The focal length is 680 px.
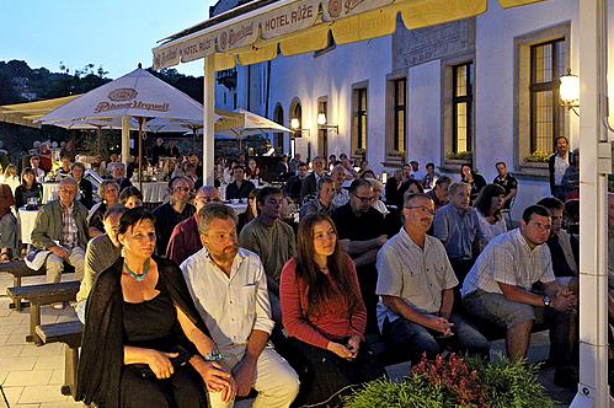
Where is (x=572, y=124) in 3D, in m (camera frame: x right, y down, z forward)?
(4.48, -1.34, 12.05)

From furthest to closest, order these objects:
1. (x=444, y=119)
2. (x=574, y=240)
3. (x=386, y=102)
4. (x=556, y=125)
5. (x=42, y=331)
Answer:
1. (x=386, y=102)
2. (x=444, y=119)
3. (x=556, y=125)
4. (x=574, y=240)
5. (x=42, y=331)

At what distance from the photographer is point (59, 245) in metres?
6.73

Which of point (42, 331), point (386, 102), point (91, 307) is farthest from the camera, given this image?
point (386, 102)

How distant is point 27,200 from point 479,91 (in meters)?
9.34

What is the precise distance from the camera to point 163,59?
21.9 ft

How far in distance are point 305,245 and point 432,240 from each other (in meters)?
1.10

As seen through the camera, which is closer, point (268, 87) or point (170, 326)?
point (170, 326)

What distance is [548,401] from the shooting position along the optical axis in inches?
133

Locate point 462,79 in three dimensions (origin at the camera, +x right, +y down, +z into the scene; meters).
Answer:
(3.53, -2.86, 16.14)

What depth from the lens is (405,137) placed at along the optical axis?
18.7 metres

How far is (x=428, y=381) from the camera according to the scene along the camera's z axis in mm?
3192

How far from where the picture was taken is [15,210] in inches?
360

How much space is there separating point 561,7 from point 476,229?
22.9 feet

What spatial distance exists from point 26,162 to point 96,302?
1816cm

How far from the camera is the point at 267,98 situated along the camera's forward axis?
37387 millimetres

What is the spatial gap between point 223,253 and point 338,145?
814 inches

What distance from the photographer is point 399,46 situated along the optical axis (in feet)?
61.1

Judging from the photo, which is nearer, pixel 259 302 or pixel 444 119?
pixel 259 302

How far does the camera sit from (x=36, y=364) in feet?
17.0

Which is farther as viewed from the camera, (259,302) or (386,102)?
(386,102)

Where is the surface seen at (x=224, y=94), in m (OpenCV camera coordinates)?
(-6.66, -8.87, 54.94)

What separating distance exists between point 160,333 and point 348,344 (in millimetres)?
1087
